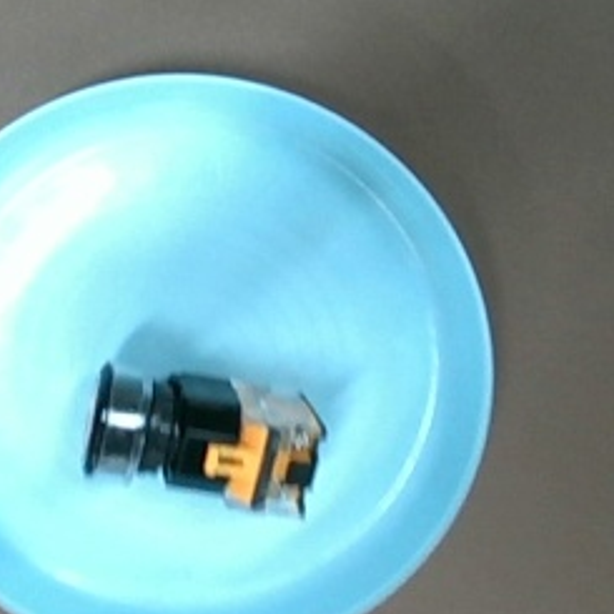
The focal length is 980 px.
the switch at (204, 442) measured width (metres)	0.034
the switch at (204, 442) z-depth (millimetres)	275
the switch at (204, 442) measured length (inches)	2.6
